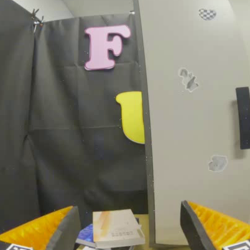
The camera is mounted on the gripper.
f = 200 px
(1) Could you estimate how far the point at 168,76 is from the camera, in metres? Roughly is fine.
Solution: 0.49 metres or so.
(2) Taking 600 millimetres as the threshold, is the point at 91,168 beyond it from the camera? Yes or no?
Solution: Yes.
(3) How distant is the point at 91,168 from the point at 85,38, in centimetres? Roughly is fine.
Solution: Roughly 96 centimetres.
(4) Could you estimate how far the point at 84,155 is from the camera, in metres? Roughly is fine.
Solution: Depth: 1.13 metres.
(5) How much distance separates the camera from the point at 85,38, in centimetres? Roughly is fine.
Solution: Looks like 121 centimetres.
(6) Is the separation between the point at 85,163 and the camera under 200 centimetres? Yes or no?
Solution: Yes.
